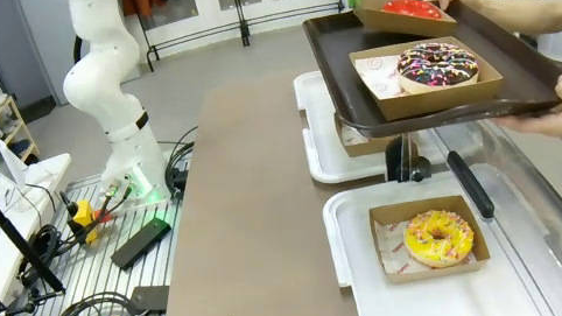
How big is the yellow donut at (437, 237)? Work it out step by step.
Actual size ≈ 9.2 cm
Edges: (405, 239), (472, 239)
Size in the image = 472 - 405 = 67 px
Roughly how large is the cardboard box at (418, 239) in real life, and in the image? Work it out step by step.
Actual size ≈ 14.9 cm
Edges: (376, 247), (481, 229)
Size in the image = sqrt((481 - 376)^2 + (247 - 229)^2) = 107 px
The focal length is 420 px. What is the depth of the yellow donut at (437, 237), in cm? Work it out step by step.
Distance = focal length * actual size / size in the image = 420 * 9.2 / 67 = 57.7 cm
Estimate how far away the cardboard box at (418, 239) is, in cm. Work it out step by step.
Distance = focal length * actual size / size in the image = 420 * 14.9 / 107 = 58.5 cm
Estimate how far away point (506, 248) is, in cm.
33.2
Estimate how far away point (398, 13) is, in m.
0.574
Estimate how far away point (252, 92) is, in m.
1.046
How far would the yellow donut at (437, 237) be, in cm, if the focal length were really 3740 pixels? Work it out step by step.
Distance = focal length * actual size / size in the image = 3740 * 9.2 / 67 = 513.6 cm
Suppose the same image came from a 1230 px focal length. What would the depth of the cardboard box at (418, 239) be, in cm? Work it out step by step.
Distance = focal length * actual size / size in the image = 1230 * 14.9 / 107 = 171.3 cm
